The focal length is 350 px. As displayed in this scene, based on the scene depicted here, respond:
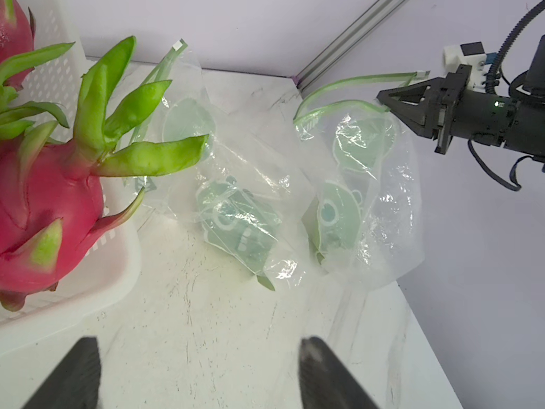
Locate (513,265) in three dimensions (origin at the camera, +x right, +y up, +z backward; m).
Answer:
(0.403, -0.092, -0.719)

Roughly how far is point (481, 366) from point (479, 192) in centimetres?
30.6

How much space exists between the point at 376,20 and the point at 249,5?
1.049 feet

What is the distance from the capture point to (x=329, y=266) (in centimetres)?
64.3

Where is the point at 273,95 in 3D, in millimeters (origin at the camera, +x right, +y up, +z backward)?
(-1, 219, -744)

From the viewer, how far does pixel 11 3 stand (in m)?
0.27

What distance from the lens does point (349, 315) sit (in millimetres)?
633

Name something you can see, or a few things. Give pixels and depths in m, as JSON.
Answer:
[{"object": "dragon fruit", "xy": [31, 218], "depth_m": 0.213}, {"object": "basket", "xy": [112, 283], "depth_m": 0.271}]

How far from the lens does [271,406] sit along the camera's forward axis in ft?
1.51

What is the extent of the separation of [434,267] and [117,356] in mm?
648

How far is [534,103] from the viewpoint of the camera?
1.498ft

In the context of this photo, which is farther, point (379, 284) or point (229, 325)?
point (379, 284)

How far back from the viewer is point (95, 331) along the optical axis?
343 millimetres

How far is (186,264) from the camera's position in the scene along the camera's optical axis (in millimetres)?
444

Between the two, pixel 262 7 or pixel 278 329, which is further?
pixel 262 7

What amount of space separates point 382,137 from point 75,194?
440 mm

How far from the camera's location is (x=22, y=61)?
232mm
